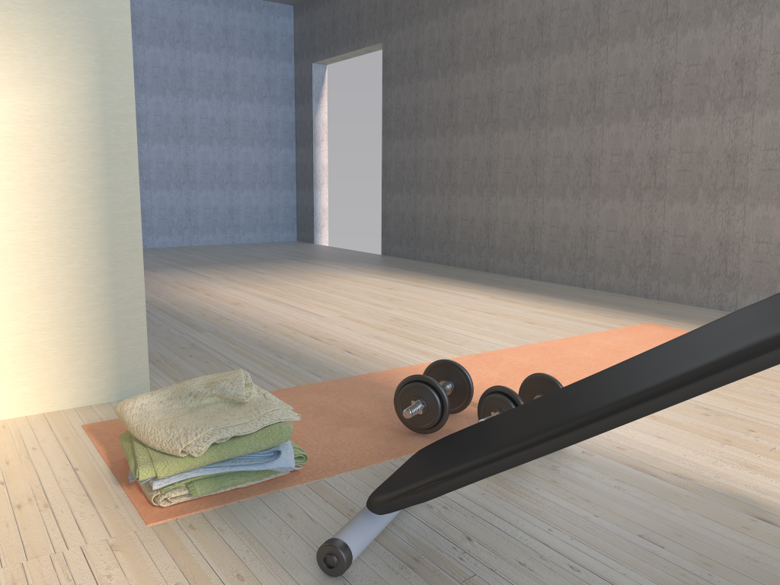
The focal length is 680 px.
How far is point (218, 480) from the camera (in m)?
1.720
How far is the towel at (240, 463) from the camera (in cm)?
171.4
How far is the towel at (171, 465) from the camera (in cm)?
168.8
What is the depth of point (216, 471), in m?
1.702
